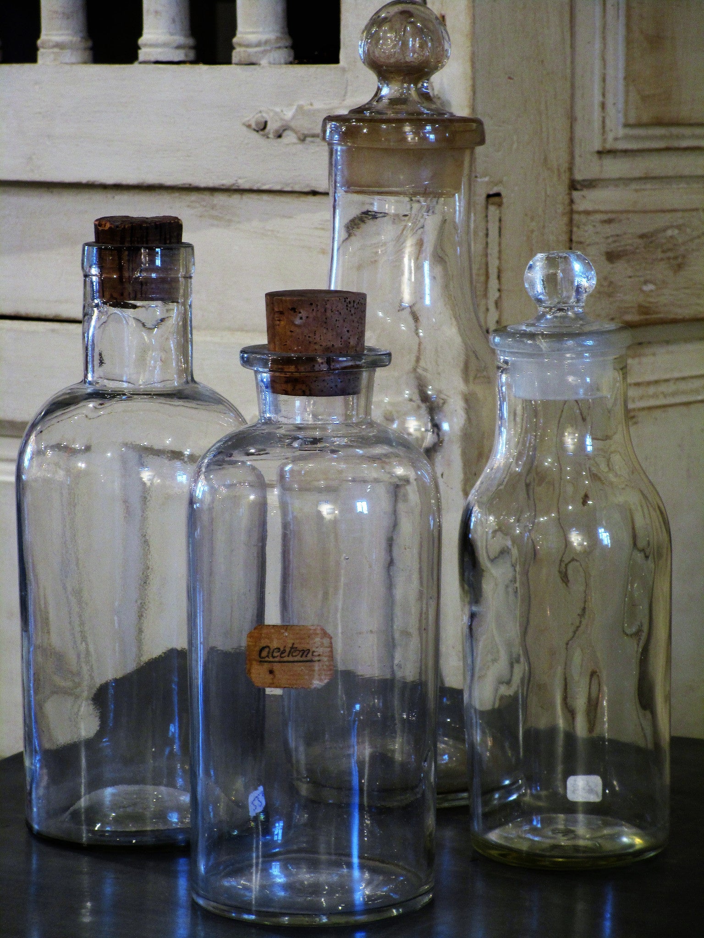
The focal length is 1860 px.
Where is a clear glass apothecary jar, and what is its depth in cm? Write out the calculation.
Location: (311, 638)
Edges: (311, 924), (316, 291)
Size in pixels = sqrt((316 - 311)^2 + (924 - 291)^2) = 633 px
True size ≈ 27.2 cm
Distance from the camera = focal length * true size / size in pixels = 1860 * 27.2 / 633 = 79.9 cm
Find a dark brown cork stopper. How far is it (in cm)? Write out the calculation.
Location: (316, 337)
Edges: (315, 290), (318, 396)
Size in pixels = sqrt((318 - 315)^2 + (396 - 290)^2) = 106 px
True size ≈ 4.4 cm
Distance from the camera = focal length * true size / size in pixels = 1860 * 4.4 / 106 = 77.2 cm
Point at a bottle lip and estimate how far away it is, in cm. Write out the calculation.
Location: (404, 130)
Edges: (322, 130), (483, 132)
Size in pixels = sqrt((483 - 322)^2 + (132 - 130)^2) = 161 px
True size ≈ 7.8 cm
Distance from the camera = focal length * true size / size in pixels = 1860 * 7.8 / 161 = 90.1 cm
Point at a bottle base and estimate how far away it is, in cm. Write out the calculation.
Location: (313, 891)
Edges: (192, 891), (431, 891)
Size in pixels = 431 - 192 = 239 px
True size ≈ 10.0 cm
Distance from the camera = focal length * true size / size in pixels = 1860 * 10.0 / 239 = 77.8 cm
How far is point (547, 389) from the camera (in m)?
0.846
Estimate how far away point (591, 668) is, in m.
0.844
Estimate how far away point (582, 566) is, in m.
0.841
